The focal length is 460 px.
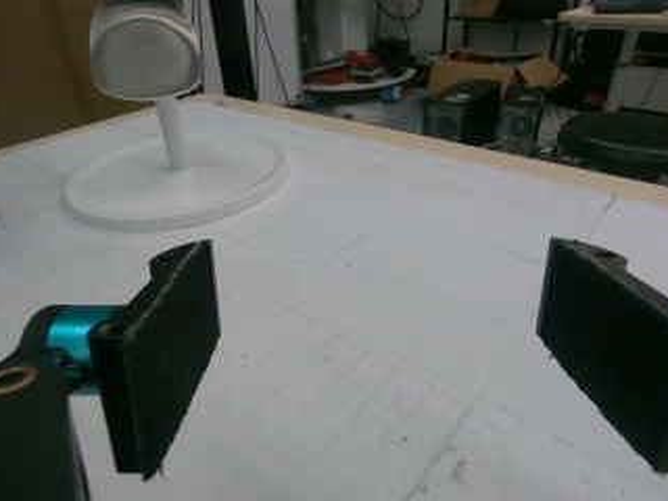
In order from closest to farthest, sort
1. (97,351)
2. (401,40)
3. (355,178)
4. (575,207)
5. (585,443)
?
(97,351)
(585,443)
(575,207)
(355,178)
(401,40)

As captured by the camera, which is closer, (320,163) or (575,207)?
(575,207)

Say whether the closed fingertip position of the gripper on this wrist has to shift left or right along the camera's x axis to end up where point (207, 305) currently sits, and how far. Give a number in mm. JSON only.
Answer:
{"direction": "left", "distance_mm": 35}

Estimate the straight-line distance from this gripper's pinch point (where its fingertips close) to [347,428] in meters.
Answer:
0.116

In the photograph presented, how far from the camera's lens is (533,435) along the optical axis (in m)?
0.195

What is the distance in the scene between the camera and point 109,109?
1.806 m

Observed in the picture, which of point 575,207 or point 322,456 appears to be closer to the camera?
point 322,456

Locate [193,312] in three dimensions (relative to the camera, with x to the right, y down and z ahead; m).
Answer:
(-0.028, 0.012, 0.088)

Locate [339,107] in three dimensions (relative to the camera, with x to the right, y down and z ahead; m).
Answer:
(0.033, -0.954, 3.025)

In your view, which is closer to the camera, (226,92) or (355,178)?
(355,178)

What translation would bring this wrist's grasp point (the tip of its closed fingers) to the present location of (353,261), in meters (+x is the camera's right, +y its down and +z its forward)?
(0.005, 0.001, 0.199)

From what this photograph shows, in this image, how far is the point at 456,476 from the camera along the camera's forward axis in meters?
0.182

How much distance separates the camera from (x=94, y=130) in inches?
23.70

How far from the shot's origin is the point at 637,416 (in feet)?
0.237

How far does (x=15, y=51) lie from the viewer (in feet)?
4.848

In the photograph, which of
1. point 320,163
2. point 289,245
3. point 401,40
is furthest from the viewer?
point 401,40

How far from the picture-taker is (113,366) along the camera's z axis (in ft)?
0.211

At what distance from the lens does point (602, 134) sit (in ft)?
3.444

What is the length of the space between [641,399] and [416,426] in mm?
142

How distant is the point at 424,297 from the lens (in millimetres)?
276

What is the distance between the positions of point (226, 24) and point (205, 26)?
0.484ft

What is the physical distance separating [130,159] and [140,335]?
452 mm

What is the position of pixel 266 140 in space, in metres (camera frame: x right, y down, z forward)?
(-0.074, -0.120, 0.496)

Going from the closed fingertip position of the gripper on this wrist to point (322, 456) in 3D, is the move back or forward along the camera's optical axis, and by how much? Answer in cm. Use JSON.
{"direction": "forward", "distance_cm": 7.9}

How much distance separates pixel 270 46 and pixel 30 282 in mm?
2374

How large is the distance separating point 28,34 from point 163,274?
1879 mm
